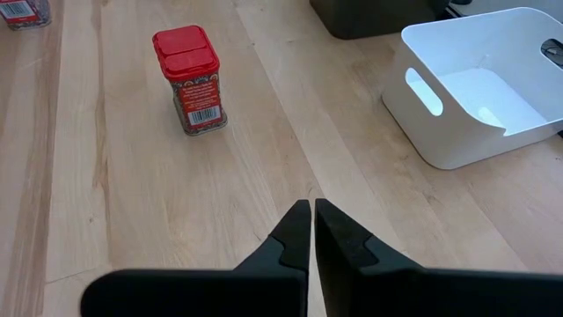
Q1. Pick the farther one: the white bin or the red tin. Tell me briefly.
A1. The white bin.

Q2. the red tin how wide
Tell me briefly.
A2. About 4.1 centimetres across.

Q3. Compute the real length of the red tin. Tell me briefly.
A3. It measures roughly 10.0 centimetres.

